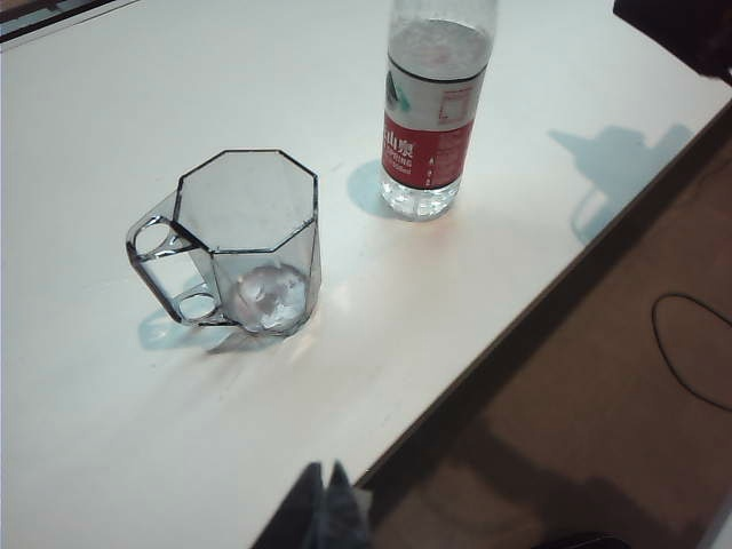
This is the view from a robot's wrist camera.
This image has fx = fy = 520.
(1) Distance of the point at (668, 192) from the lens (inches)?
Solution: Close to 63.2 in.
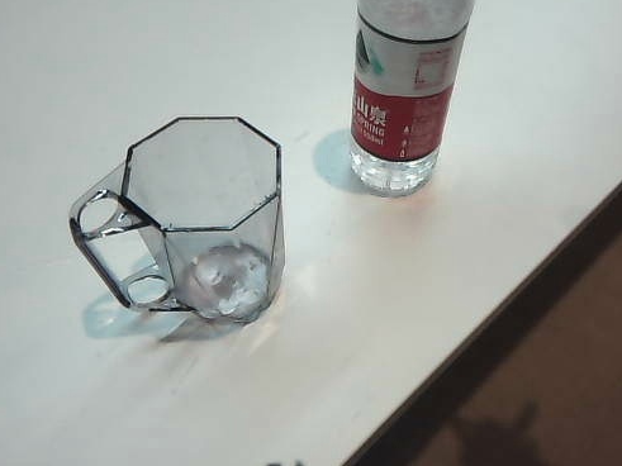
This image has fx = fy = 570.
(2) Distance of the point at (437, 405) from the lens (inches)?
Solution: Close to 45.0 in.
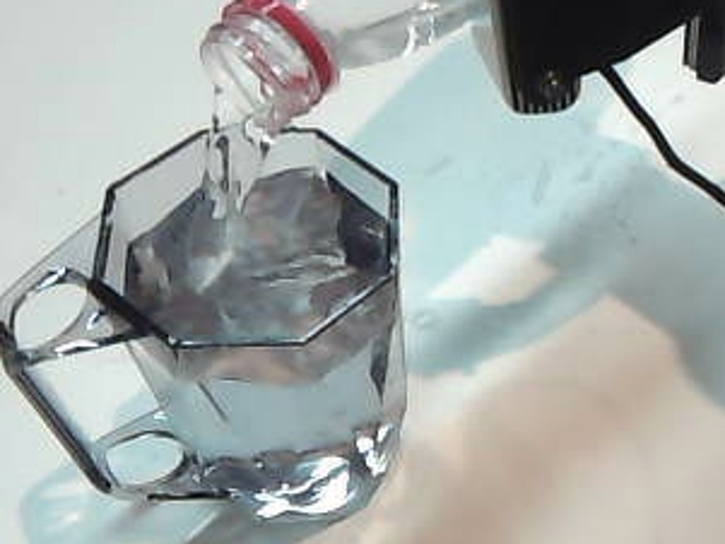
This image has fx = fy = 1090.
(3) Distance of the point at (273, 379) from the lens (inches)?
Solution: Close to 11.4 in.
